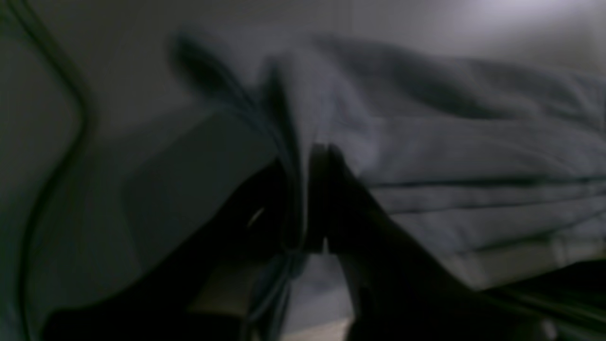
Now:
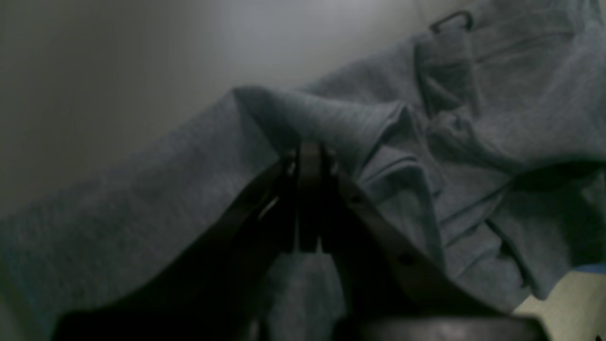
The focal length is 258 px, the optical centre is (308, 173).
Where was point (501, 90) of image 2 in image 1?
out of view
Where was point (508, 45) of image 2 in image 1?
out of view
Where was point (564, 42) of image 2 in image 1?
out of view
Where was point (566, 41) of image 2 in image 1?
out of view
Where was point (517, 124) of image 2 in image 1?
out of view
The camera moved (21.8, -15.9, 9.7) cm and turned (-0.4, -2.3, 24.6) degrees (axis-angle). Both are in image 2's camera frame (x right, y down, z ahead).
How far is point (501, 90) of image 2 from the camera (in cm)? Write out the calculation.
Same point in image 1: out of view, so can't triangulate
Estimated depth: about 17.7 cm
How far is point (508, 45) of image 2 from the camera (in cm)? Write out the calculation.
Same point in image 1: out of view, so can't triangulate
Estimated depth: about 18.0 cm
